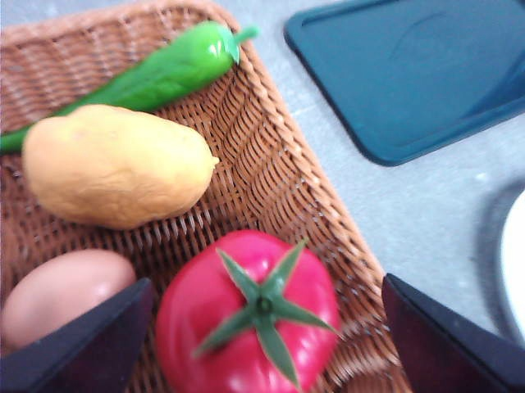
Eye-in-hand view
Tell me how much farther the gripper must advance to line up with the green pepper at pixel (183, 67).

Around 12.3 cm.

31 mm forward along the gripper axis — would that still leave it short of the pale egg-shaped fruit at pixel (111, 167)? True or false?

True.

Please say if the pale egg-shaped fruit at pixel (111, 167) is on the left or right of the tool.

Left.

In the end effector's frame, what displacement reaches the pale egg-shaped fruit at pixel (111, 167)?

Left by 7.6 cm; up by 2.1 cm; forward by 6.8 cm.

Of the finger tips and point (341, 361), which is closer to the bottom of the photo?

Point (341, 361).

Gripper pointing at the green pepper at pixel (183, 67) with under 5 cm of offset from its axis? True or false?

False.

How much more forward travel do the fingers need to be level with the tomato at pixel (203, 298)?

Around 2.1 cm.

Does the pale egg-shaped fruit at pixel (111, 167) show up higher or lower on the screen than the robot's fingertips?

Higher.

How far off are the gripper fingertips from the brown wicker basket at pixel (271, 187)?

Around 10.4 cm.

